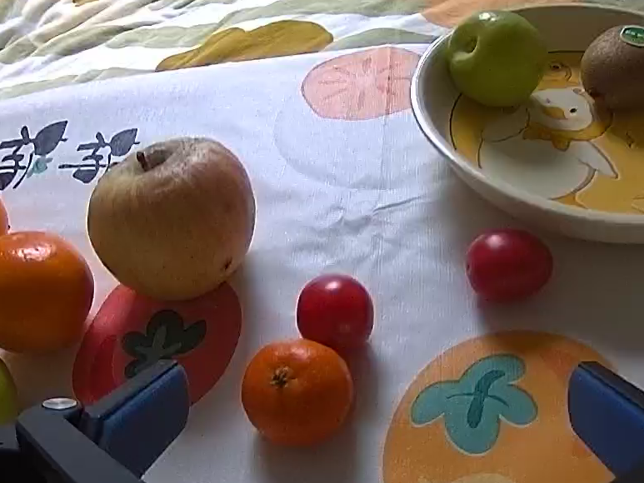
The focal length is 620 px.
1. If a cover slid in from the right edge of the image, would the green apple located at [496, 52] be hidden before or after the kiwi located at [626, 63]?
After.
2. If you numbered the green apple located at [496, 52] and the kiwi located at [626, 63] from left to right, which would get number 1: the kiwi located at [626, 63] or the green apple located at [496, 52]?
The green apple.
